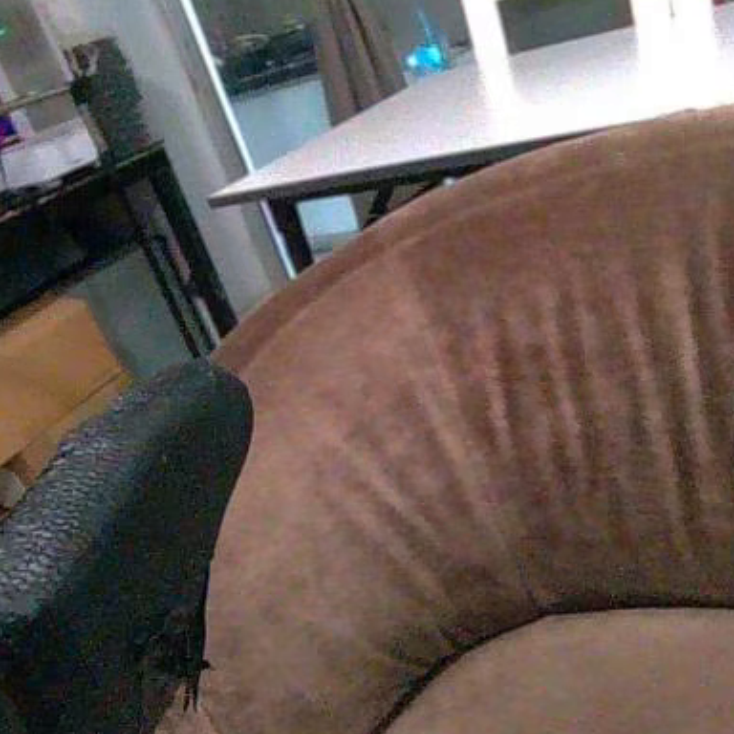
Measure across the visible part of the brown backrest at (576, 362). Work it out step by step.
True span ≈ 38.9 cm
Edge pixels: (504, 165), (665, 603)
Span in the image = √((665 - 504)² + (603 - 165)²) = 467 px
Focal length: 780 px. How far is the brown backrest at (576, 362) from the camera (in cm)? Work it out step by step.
Depth = focal length × true span / span in the image = 780 × 38.9 / 467 = 65.0 cm
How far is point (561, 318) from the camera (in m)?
0.609
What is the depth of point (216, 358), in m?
0.639
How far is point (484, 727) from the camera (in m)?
0.583
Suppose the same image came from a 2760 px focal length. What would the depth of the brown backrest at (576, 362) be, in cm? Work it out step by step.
Depth = focal length × true span / span in the image = 2760 × 38.9 / 467 = 229.9 cm
